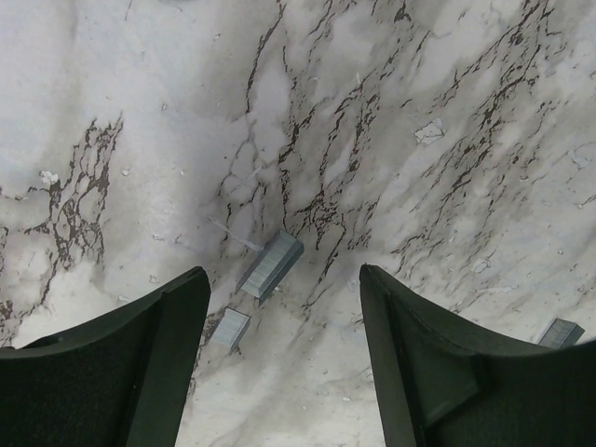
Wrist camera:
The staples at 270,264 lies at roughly 6.3 in from the camera.
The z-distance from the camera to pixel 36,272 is 6.1 in.
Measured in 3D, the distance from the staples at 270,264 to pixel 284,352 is 2.0 in.
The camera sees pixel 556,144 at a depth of 5.8 in.
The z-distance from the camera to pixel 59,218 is 5.7 in.
